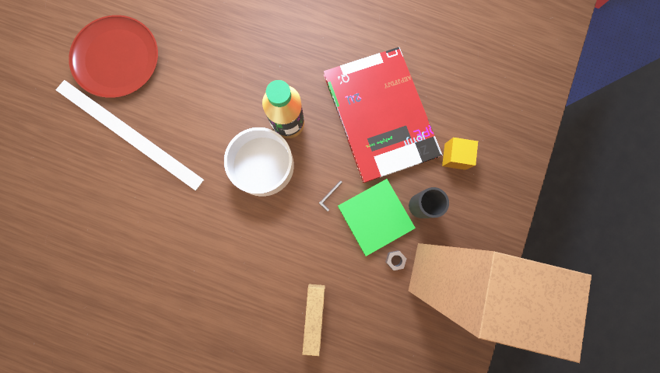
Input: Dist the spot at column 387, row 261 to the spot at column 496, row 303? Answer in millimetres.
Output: 228 millimeters
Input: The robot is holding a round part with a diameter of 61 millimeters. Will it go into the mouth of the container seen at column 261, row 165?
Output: Yes
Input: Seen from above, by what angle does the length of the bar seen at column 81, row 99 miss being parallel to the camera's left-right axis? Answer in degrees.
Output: 35°
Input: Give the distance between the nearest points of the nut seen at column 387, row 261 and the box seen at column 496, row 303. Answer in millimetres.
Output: 15 millimeters
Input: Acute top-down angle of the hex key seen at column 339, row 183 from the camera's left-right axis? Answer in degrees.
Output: 47°
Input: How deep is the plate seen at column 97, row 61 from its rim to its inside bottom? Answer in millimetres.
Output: 8 millimeters
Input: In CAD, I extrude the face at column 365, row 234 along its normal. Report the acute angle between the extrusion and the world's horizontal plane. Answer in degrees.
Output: 90°
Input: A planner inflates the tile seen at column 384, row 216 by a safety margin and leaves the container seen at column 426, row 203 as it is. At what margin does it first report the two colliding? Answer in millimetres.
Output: 8 millimeters
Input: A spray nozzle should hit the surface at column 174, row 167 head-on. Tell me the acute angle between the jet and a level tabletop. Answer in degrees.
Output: 90°
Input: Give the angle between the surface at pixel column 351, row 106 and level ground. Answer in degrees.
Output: 0°
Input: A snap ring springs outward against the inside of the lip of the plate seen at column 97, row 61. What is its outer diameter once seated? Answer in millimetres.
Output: 132 millimeters
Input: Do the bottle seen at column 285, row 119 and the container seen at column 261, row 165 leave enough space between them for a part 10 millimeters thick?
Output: No
